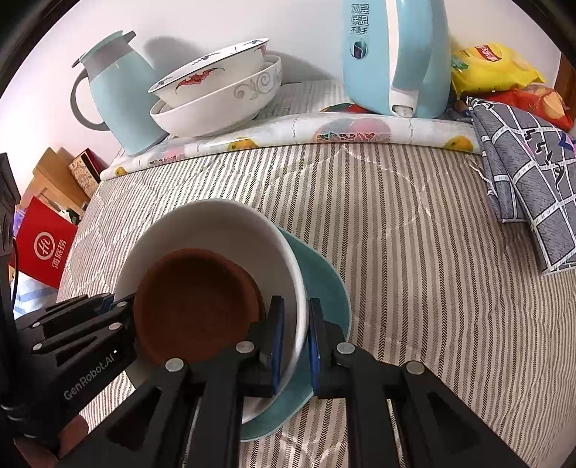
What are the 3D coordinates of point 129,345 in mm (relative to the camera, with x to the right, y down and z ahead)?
(-80, 54, 83)

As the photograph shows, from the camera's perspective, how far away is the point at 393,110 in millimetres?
210

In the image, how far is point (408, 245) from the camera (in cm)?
16.4

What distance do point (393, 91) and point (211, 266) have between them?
24.3cm

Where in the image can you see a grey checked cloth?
(538, 179)

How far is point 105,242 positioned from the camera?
0.257 meters

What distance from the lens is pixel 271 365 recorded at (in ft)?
0.227

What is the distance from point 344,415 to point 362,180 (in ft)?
0.648

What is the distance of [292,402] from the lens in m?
0.098

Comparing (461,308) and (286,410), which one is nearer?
(286,410)

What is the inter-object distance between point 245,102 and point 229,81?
3.5cm

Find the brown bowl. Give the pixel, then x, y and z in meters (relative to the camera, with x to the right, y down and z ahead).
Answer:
(195, 308), at (-0.054, 0.043, 0.119)

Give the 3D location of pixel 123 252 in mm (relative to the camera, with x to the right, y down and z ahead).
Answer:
(-211, 20, 236)

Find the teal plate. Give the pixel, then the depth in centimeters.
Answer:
(324, 275), 12.9 centimeters

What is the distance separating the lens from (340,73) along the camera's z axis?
1.039ft

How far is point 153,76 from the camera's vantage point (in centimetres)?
27.1

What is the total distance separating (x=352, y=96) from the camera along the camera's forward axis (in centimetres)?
24.9

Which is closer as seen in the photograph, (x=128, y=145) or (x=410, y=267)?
(x=410, y=267)

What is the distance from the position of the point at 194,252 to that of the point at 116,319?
59mm

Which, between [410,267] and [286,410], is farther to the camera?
[410,267]
